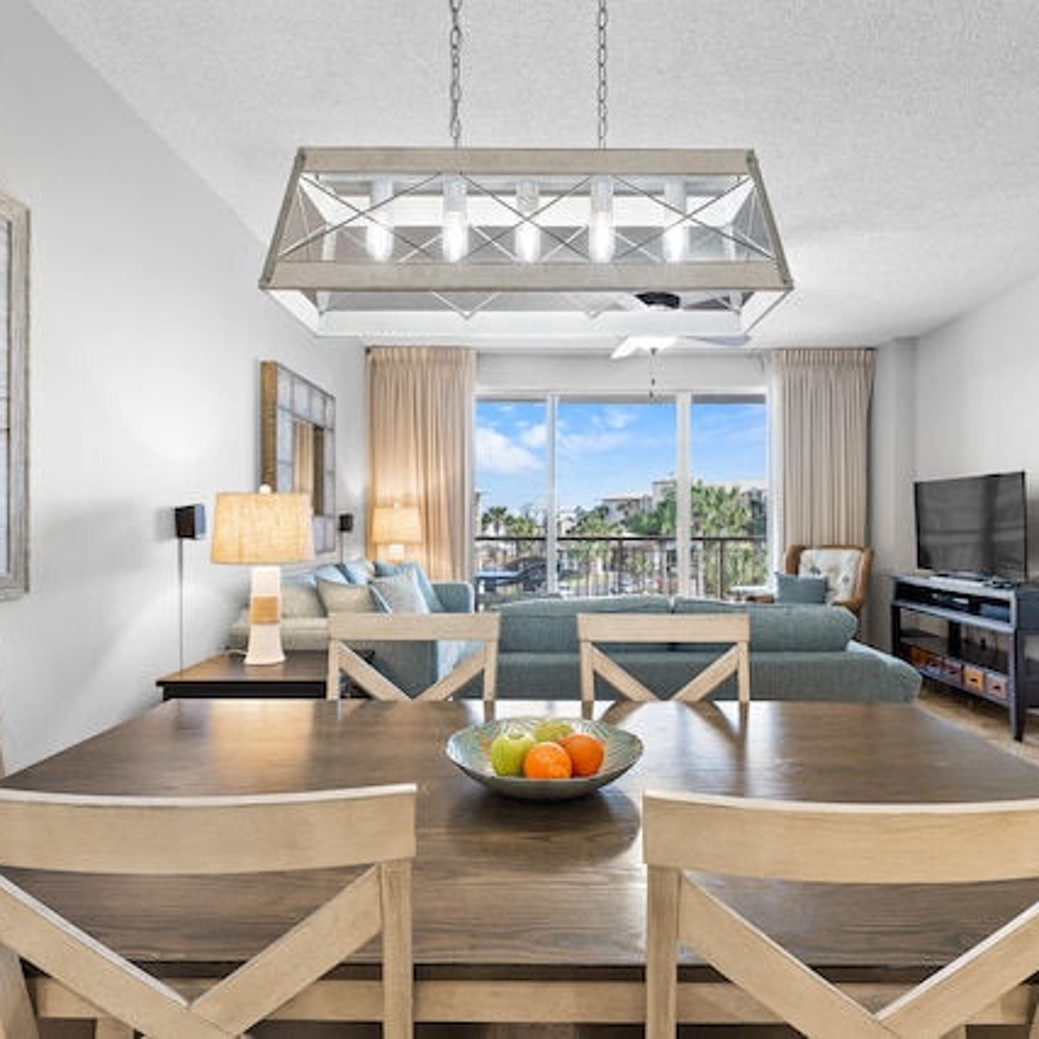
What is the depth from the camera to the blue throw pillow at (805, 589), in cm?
543.2
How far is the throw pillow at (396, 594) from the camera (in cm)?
385.2
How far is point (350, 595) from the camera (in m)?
3.484
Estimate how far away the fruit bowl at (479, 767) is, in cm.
129.8
